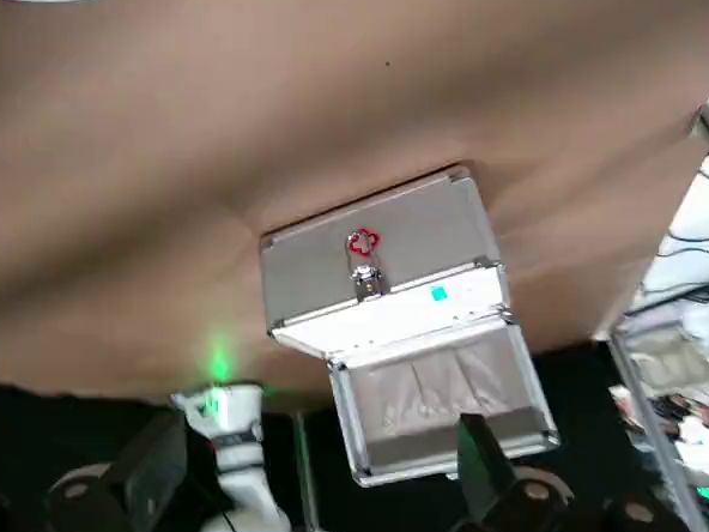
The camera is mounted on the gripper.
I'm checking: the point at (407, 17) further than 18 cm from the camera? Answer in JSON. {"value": true}
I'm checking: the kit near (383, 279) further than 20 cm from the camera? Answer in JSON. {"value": true}
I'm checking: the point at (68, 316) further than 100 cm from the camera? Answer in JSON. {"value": false}
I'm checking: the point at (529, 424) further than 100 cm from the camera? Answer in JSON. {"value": false}
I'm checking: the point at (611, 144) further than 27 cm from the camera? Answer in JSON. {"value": true}
